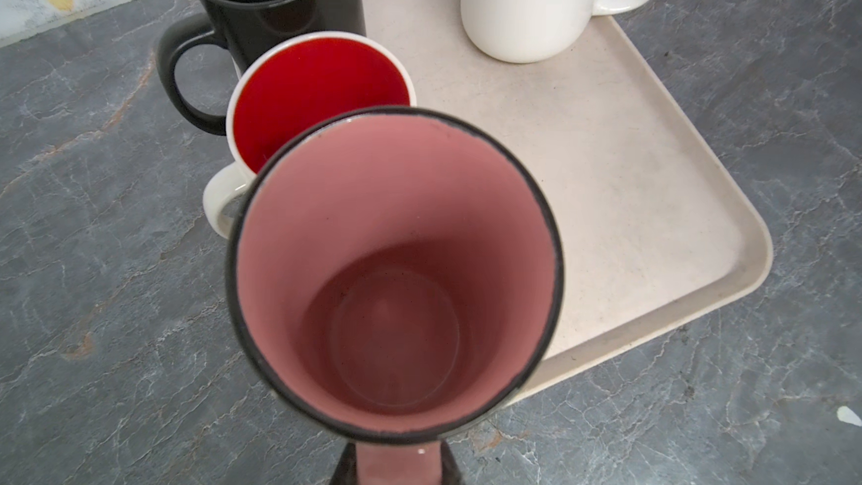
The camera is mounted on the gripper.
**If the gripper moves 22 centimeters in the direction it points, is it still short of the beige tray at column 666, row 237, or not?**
no

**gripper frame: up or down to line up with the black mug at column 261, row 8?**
up

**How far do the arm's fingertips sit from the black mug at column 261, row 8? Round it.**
18 centimeters

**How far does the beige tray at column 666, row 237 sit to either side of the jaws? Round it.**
right 17 centimeters

